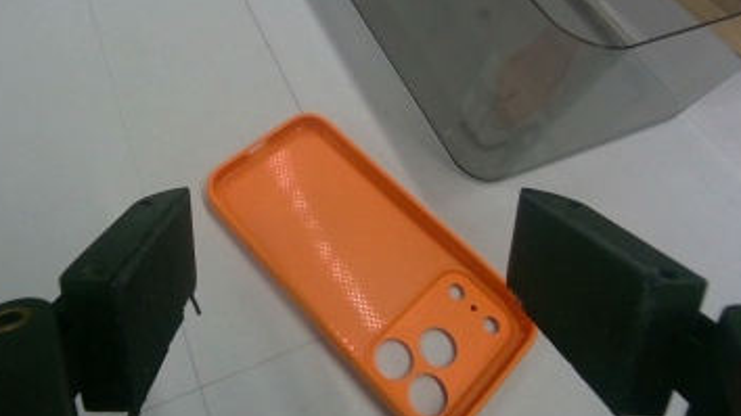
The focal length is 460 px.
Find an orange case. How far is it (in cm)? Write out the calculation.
Location: (375, 268)
Endpoints: (261, 140), (490, 392)
Size in pixels = sqrt((490 - 261)^2 + (392 - 140)^2) = 341 px
Physical size: about 15.7 cm
Depth = focal length * physical size / size in pixels = 460 * 15.7 / 341 = 21.2 cm
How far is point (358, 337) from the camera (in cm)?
19.9
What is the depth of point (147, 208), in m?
0.088
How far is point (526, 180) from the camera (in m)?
0.247
